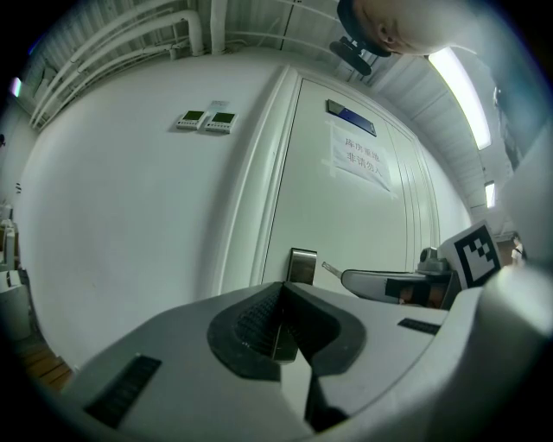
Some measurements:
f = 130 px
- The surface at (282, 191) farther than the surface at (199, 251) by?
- 7.4 cm
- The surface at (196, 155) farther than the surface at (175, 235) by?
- 4.6 cm
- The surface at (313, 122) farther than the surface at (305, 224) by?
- 8.5 cm
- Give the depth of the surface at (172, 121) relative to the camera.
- 31.5 cm
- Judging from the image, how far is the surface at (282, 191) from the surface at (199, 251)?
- 25.7 cm
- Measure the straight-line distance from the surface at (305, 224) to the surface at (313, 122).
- 40.2 cm
